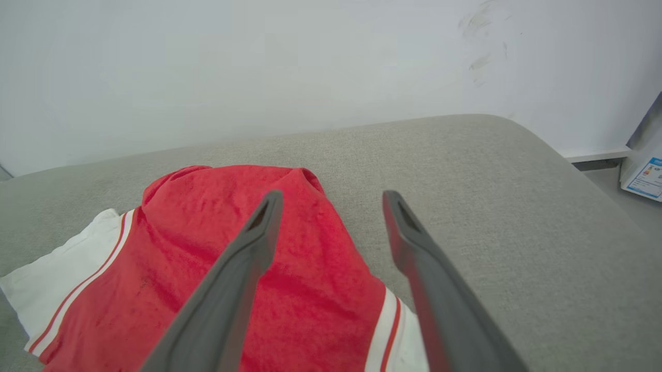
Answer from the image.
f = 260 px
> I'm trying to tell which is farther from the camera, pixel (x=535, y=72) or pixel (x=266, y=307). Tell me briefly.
Pixel (x=535, y=72), I'd say.
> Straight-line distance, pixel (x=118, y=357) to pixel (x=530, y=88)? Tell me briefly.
Looks like 83.3 cm.
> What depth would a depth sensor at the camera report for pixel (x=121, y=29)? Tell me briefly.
About 49.2 cm.
